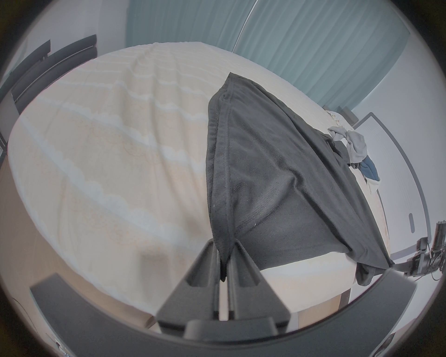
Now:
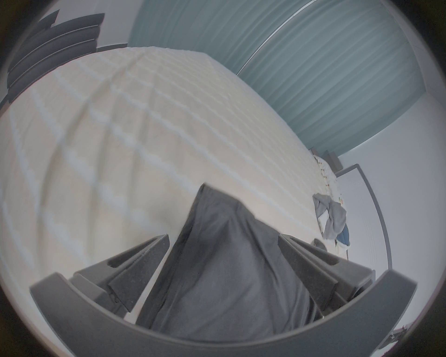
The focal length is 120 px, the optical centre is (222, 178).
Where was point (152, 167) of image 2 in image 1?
[188, 76]
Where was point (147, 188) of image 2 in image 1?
[187, 81]
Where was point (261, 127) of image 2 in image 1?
[262, 77]
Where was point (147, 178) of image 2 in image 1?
[186, 78]
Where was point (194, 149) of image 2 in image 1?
[211, 74]
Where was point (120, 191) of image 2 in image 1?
[171, 80]
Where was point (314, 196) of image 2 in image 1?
[329, 128]
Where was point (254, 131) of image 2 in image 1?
[256, 77]
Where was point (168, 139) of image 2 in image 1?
[194, 70]
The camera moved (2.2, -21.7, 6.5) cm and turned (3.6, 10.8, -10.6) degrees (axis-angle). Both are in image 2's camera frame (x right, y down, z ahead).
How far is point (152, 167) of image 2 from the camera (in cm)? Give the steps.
Match in image 1: (188, 76)
Lens distortion: too large to triangulate
Depth ≈ 15.4 cm
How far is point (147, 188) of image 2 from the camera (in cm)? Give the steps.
Match in image 1: (187, 81)
Lens distortion: too large to triangulate
Depth ≈ 14.0 cm
